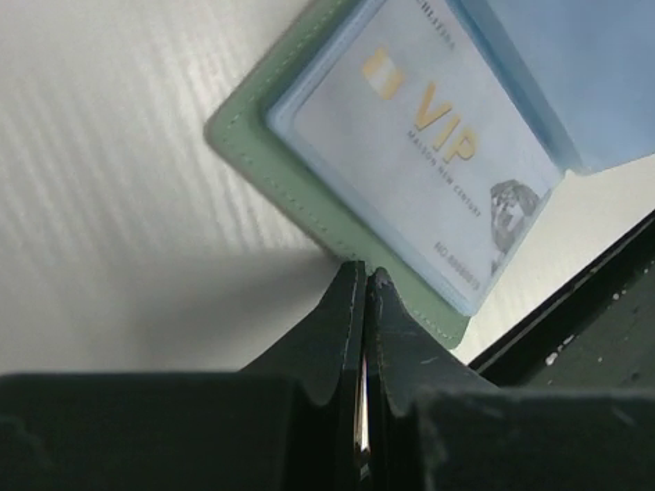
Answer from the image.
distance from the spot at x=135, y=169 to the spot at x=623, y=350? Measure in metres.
0.213 metres or so.
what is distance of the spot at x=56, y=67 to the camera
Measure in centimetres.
It's about 10.9 centimetres away.
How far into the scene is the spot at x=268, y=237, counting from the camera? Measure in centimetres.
Depth: 13.9 centimetres.
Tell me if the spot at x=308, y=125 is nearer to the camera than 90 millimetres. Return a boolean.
false
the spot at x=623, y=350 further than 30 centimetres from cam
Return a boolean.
false
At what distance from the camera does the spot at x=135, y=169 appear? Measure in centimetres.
Roughly 12.0 centimetres.
